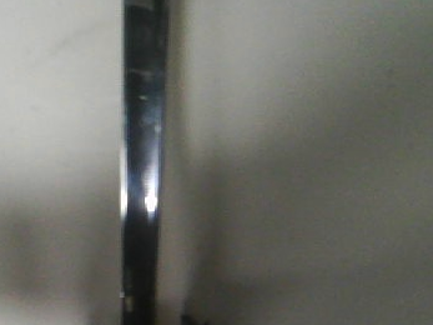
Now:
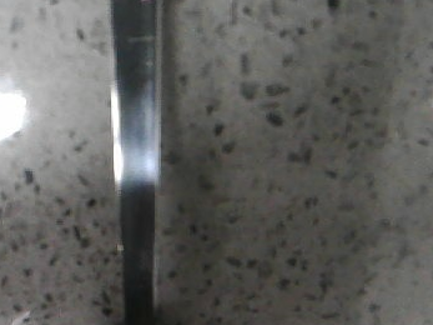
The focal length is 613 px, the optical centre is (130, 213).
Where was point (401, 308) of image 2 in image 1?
out of view
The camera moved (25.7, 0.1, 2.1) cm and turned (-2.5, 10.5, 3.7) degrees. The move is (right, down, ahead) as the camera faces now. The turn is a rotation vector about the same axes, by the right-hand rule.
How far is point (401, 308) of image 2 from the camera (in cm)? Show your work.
Match in image 1: out of view, so can't triangulate
Depth by eye ≈ 12.5 cm
